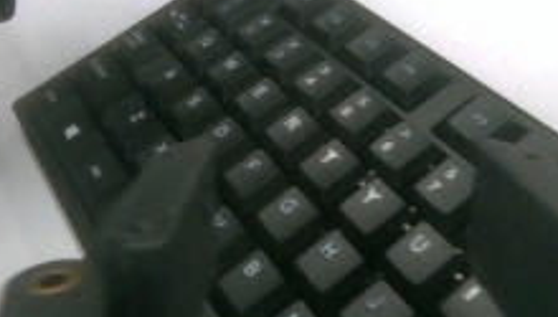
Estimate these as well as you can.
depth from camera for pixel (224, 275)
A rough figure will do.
15cm.

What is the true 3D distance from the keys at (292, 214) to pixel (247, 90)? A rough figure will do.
5cm.

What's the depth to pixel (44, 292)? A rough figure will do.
7cm.

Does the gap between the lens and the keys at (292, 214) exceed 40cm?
No.

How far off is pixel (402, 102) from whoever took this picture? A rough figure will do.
17cm.

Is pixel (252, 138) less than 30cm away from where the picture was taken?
Yes.

